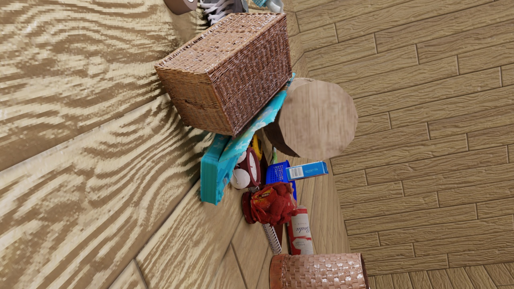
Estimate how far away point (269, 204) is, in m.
0.721
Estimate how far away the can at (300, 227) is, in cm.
109.0
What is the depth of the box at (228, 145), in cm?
61.9
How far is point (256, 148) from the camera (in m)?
0.877
